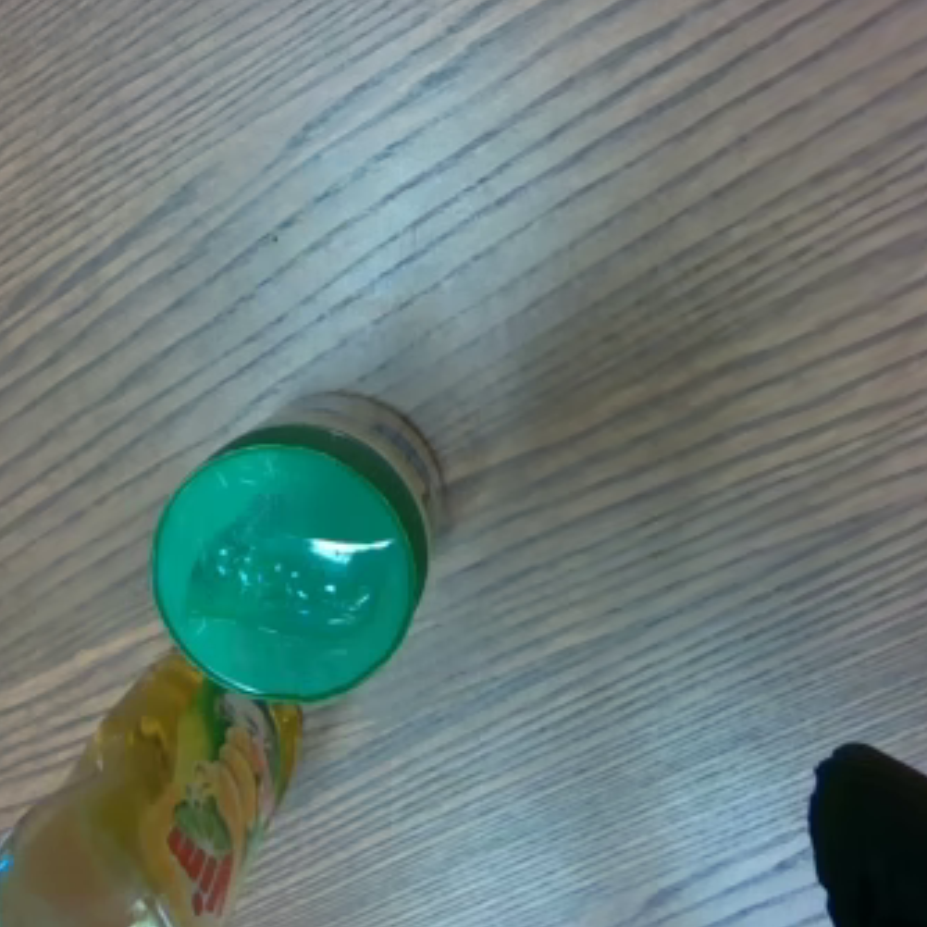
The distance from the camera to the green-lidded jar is 20.9 centimetres.
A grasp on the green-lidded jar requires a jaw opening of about 6.4 centimetres.
